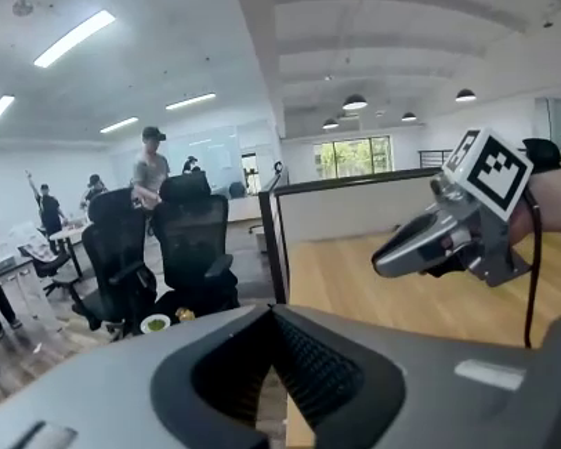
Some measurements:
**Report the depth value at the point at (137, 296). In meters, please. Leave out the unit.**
1.15

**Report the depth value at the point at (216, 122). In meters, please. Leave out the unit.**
5.17

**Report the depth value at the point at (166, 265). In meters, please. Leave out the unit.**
1.27

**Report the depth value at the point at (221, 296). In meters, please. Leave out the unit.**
1.16

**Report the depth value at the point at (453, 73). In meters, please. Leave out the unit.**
4.66

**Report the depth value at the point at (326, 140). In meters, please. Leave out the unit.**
7.07

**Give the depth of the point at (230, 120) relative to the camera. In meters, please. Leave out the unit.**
5.20

